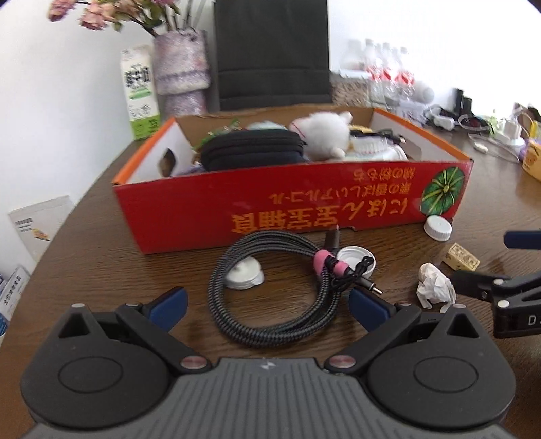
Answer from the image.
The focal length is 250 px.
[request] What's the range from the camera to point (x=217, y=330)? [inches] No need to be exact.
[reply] 6 in
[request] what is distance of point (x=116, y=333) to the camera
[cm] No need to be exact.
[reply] 8 cm
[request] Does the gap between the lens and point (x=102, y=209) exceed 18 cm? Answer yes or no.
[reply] Yes
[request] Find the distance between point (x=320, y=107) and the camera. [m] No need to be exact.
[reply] 0.36 m
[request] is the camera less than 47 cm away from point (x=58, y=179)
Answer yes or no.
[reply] No
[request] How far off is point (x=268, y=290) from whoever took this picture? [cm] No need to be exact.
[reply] 17 cm
